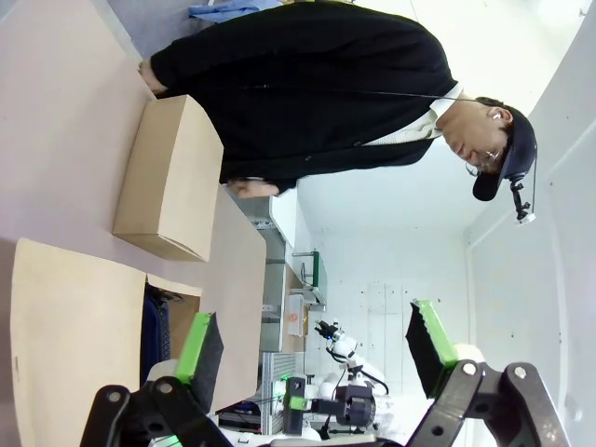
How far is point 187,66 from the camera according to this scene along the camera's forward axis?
55.1cm

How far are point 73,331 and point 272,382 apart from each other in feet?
6.36

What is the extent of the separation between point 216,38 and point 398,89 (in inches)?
13.93

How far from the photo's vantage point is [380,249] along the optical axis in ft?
12.79

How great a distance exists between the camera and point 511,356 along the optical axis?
2.32 m

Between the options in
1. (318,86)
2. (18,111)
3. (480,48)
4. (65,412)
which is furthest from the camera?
(480,48)

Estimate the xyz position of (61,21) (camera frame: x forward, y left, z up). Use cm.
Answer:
(30.5, 31.2, 27.3)

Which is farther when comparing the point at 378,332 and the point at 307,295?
the point at 378,332

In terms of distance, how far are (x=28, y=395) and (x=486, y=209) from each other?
3.77 m

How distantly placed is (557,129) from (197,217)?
2.56m

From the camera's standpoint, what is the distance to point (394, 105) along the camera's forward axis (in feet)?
2.06

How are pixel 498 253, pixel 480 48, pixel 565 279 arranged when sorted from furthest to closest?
pixel 498 253, pixel 480 48, pixel 565 279

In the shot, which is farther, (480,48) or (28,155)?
(480,48)

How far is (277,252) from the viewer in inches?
87.54

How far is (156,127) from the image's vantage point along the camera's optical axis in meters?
0.49

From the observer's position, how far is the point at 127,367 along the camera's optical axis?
354 mm

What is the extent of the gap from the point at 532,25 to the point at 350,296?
3.24 m

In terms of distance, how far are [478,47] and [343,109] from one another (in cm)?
220.9

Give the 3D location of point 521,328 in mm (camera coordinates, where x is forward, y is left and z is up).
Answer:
(2238, -1820, -810)

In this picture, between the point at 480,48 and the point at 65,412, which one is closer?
the point at 65,412

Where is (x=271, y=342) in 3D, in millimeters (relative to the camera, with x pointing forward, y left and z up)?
(2063, 167, -723)

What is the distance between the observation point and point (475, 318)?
320.5 cm

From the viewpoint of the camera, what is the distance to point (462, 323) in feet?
10.94
